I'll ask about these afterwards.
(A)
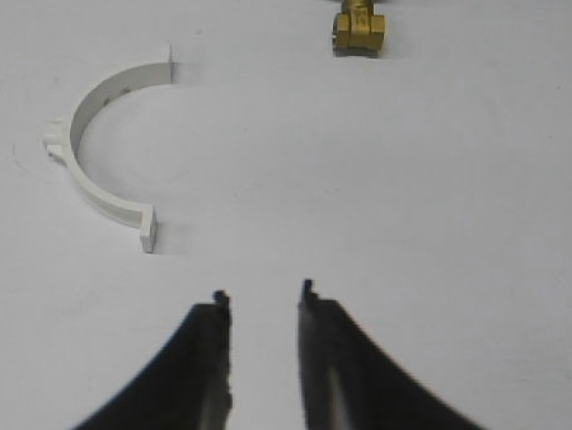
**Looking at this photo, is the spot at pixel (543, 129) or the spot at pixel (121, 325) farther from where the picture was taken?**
The spot at pixel (543, 129)

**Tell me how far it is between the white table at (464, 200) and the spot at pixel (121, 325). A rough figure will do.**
Approx. 9 in

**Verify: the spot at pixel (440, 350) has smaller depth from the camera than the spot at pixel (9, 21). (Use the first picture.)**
Yes

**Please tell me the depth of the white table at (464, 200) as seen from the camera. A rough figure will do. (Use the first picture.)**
Approx. 15 in

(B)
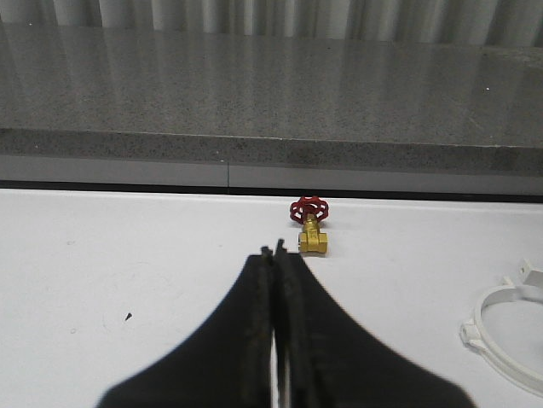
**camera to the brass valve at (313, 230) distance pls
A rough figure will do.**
Approx. 21 in

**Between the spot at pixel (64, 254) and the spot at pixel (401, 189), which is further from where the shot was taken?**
The spot at pixel (401, 189)

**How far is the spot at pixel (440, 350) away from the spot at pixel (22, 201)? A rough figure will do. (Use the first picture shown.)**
Approx. 10 in

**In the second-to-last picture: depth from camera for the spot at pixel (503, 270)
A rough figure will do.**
Approx. 14 in

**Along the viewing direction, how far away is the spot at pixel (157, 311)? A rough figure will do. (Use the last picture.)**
Approx. 17 in

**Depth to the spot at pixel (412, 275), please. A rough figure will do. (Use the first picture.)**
Approx. 14 in

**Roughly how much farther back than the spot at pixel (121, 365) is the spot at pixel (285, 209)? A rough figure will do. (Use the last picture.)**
Approx. 9 in

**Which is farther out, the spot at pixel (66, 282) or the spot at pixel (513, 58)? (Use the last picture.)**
The spot at pixel (513, 58)

